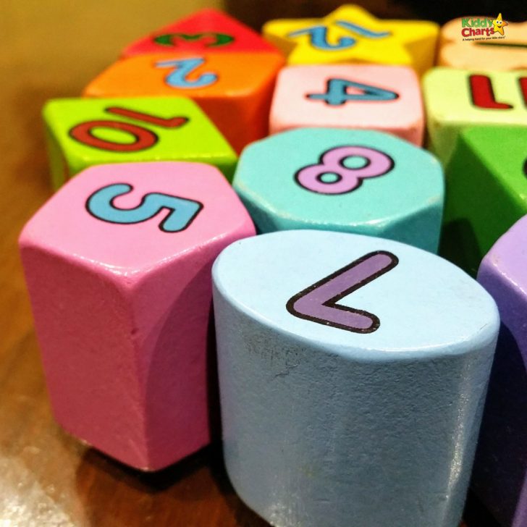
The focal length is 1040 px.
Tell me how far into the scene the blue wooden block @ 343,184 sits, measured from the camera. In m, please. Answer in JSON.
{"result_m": 0.149}
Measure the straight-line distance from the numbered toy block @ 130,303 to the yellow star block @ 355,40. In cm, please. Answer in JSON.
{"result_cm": 9.6}
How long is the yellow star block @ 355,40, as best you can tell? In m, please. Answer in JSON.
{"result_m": 0.035}
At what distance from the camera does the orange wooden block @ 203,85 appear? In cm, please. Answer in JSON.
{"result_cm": 18.6}
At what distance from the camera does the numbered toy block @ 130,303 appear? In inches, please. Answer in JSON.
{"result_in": 5.2}
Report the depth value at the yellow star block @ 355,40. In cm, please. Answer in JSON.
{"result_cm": 20.6}
